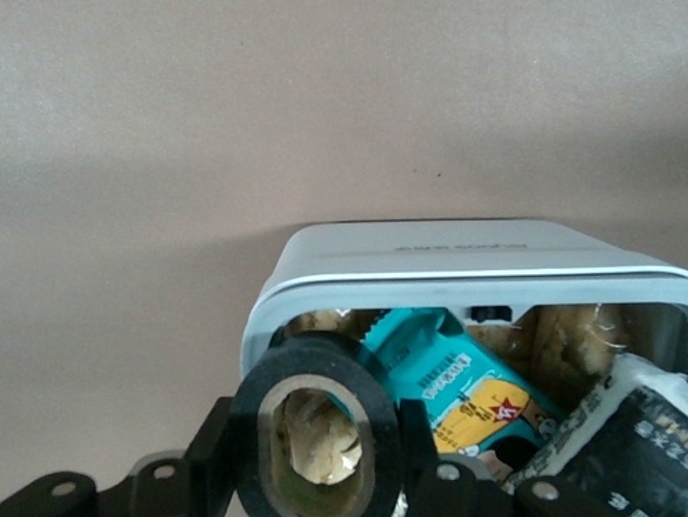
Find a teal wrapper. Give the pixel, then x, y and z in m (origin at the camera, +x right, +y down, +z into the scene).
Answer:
(439, 374), at (0.030, 0.036, 0.168)

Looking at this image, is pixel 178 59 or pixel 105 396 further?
pixel 105 396

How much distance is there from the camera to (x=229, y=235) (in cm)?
27.1

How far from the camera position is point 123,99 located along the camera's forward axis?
0.253 m

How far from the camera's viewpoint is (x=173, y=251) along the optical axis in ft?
0.893

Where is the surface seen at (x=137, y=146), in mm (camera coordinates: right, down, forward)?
(-100, -54, 259)

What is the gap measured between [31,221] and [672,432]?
0.924 feet

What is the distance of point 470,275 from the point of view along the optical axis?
155 mm

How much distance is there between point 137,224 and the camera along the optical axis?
0.881ft

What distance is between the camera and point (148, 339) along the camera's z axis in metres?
0.284

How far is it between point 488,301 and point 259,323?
65 millimetres

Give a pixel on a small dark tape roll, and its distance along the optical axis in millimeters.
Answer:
(317, 444), 158 millimeters

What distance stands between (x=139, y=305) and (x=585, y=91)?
0.815 feet

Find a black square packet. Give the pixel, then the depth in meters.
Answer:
(658, 457), 0.139 meters

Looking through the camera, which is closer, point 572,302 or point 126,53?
point 572,302

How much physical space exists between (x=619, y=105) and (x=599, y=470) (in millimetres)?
187

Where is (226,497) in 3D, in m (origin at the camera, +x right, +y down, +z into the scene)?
(-0.031, 0.063, 0.143)

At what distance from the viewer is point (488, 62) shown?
0.251 m

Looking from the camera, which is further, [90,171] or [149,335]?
[149,335]

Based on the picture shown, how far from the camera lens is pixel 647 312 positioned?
0.187 m
